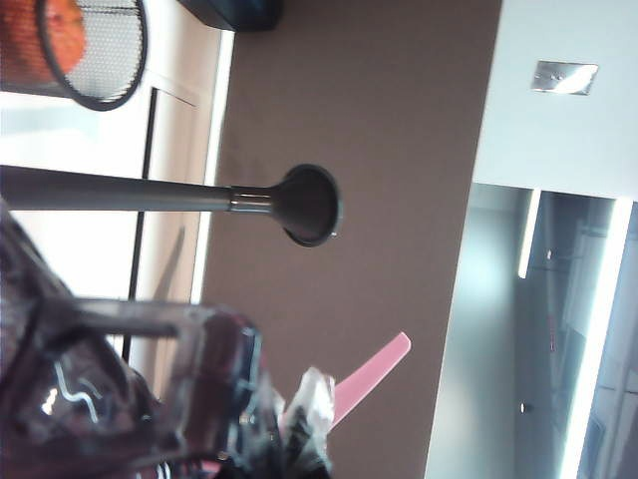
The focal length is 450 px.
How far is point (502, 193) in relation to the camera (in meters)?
4.93

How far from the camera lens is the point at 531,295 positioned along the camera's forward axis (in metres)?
4.88

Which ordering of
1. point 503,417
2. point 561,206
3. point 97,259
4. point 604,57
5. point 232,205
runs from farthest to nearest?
point 503,417 → point 561,206 → point 604,57 → point 97,259 → point 232,205

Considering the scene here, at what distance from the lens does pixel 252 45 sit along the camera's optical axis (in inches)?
22.82

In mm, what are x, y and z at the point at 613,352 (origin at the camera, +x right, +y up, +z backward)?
(2545, -1010, -4010)

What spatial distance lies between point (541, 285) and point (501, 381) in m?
1.14

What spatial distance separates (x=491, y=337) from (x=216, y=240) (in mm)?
4952

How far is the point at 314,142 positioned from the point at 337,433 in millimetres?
366

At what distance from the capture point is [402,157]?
53.4 centimetres

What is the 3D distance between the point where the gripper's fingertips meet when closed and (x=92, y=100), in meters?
0.24

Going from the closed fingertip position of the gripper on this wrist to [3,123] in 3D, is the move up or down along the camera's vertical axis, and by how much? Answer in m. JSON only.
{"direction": "up", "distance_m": 0.116}

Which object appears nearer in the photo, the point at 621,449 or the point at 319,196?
the point at 319,196

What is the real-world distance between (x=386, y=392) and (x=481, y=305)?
4818 mm

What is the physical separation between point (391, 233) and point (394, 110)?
0.474 feet

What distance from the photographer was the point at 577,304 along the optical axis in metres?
4.52

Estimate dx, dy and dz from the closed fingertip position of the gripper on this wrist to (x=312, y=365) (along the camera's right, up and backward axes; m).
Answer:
(-0.007, -0.126, -0.485)

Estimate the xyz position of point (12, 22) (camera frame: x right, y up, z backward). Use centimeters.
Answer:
(-16.3, 11.3, -23.6)

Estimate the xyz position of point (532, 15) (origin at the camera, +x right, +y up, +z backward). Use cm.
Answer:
(81.4, 87.0, -178.1)

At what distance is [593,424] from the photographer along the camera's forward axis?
4.26 meters

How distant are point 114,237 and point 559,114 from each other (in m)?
1.93

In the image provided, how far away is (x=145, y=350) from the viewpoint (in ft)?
1.74

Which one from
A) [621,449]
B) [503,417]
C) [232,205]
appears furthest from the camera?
[503,417]

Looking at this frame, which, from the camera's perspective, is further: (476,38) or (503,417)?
(503,417)

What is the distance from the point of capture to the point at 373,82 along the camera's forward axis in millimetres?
539

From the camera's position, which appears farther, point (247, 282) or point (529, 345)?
point (529, 345)

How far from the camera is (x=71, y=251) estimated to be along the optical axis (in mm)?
393

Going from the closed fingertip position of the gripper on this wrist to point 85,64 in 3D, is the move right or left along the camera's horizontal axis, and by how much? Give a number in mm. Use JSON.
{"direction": "left", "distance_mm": 142}
